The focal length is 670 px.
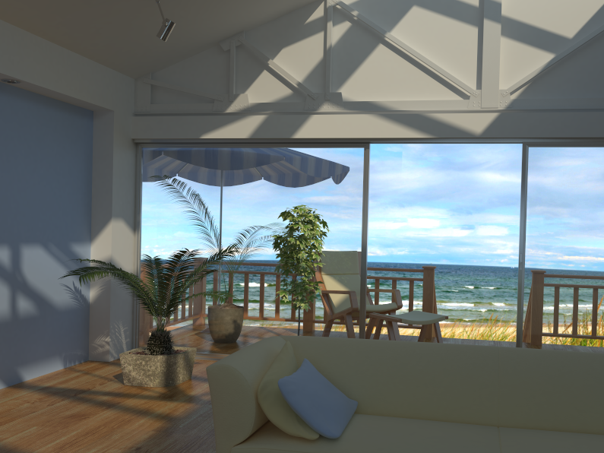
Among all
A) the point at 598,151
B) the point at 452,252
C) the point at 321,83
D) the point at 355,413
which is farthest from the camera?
the point at 452,252

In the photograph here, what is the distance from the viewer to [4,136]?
16.2 ft

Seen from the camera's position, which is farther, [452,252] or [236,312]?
[452,252]

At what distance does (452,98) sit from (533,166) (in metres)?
0.88

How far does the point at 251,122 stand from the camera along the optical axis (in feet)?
19.6

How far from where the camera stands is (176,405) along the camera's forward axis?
15.0 feet

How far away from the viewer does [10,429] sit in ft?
13.1

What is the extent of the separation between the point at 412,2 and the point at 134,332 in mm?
3877

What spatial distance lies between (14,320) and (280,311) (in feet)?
7.07

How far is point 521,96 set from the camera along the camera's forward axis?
18.0 feet

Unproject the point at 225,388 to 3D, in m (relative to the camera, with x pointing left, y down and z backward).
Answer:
(0.32, 0.67, -2.79)

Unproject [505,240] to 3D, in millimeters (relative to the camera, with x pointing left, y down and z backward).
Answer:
(-3613, 249, -11801)

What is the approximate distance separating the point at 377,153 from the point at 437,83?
21.4ft

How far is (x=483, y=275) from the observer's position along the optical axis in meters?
11.9

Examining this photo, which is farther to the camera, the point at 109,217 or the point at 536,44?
the point at 109,217

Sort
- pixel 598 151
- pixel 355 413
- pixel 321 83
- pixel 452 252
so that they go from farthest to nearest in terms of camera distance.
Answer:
1. pixel 452 252
2. pixel 321 83
3. pixel 598 151
4. pixel 355 413

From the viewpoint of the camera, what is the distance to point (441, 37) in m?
5.67

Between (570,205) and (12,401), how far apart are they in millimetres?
4400

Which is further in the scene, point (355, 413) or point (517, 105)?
point (517, 105)

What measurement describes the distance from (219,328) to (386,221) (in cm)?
651

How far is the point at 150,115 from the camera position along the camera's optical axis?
6344 millimetres

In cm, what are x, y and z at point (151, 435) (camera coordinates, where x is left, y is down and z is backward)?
(87, 121, -391)

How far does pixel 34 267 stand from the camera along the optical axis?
5295 millimetres
